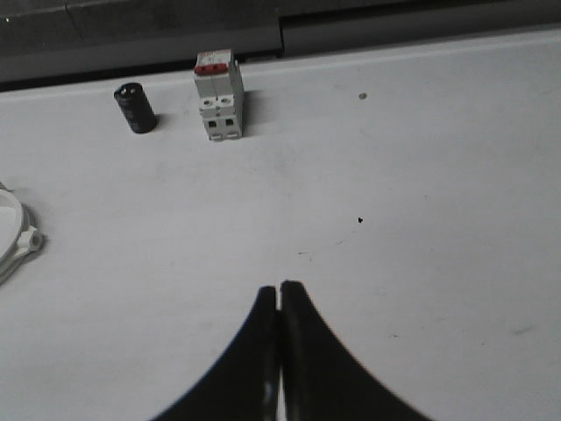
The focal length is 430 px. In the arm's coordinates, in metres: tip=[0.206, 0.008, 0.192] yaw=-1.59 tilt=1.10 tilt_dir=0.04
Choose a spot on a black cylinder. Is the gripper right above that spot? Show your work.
Black cylinder: at (131, 98)
Spot straight below the gripper: below the image
Offset right in the image ≈ -0.168 m
Offset up in the image ≈ 0.319 m
Image right, in the arm's axes = (cos(yaw), sin(yaw)) = (cos(-1.59), sin(-1.59)) = (-0.019, -1.000)
Image up, in the arm's axes = (-sin(yaw), cos(yaw)) = (1.000, -0.019)
Move = offset right * image right + offset up * image up = -0.168 * (-0.019, -1.000) + 0.319 * (1.000, -0.019) = (0.322, 0.162) m
Goal = tip + move = (0.206, 0.008) + (0.322, 0.162) = (0.528, 0.170) m
Length of the move = sqrt(0.322^2 + 0.162^2) = 0.360 m
Lined up (within 0.02 m)? 0.360 >= 0.02, so no
